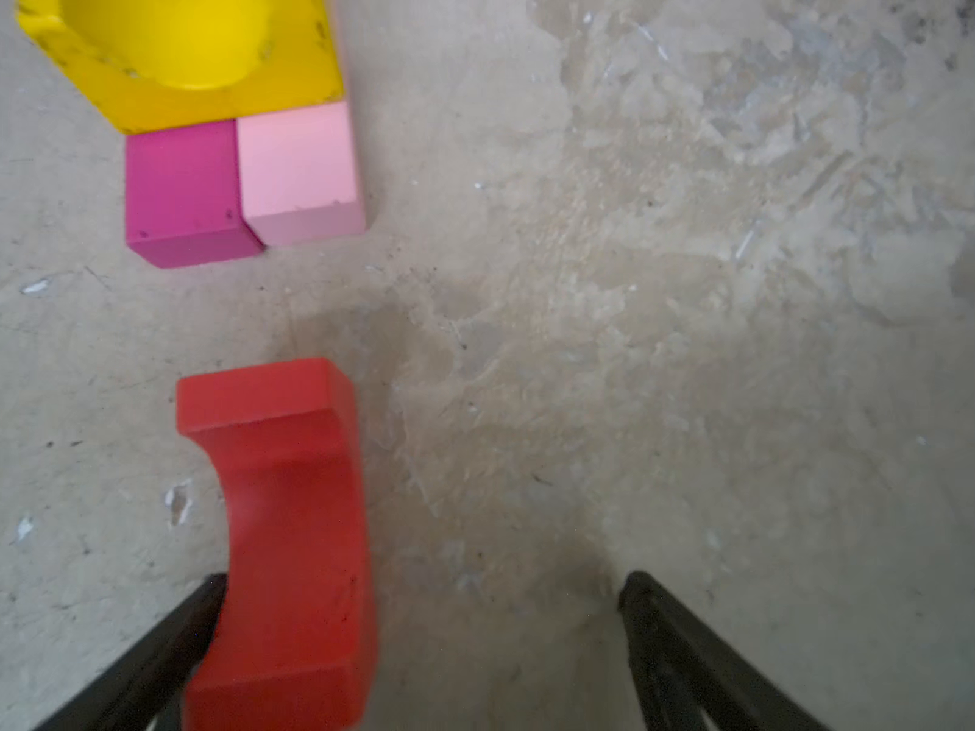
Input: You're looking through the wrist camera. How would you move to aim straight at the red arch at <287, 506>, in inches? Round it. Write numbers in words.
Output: Left one inch / up one inch.
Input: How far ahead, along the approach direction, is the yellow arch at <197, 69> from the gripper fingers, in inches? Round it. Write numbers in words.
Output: Two inches.
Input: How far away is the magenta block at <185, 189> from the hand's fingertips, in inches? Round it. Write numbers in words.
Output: Four inches.
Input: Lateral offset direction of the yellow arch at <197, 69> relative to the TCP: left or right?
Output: Left.
